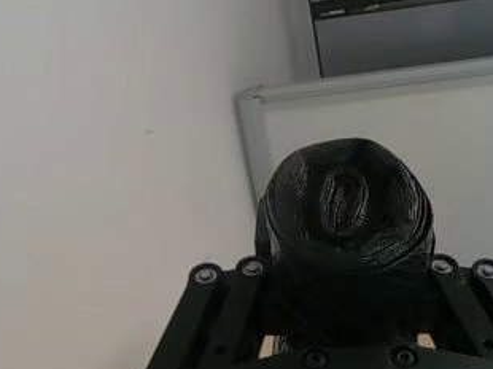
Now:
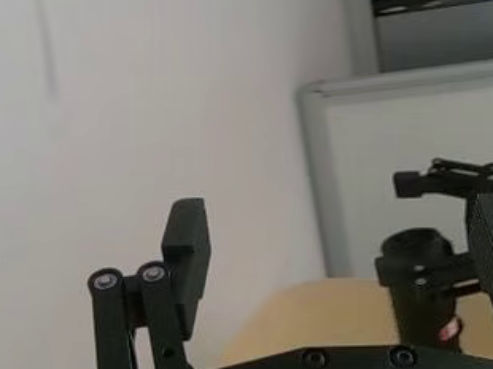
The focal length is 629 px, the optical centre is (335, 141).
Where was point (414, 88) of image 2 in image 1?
[353, 93]
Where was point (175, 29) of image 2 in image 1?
[103, 33]
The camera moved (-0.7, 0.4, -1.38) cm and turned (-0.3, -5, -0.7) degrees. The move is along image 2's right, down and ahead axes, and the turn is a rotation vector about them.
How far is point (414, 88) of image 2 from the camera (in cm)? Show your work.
Same point in image 1: (353, 93)
Lens distortion: small
Corrected for the turn = (353, 93) rotated by (0.3, 5, 0.7) degrees = (409, 90)
Disparity in x = 409 − 414 = -5 px, too small to triangulate
Depth by eye ≈ 73.8 cm
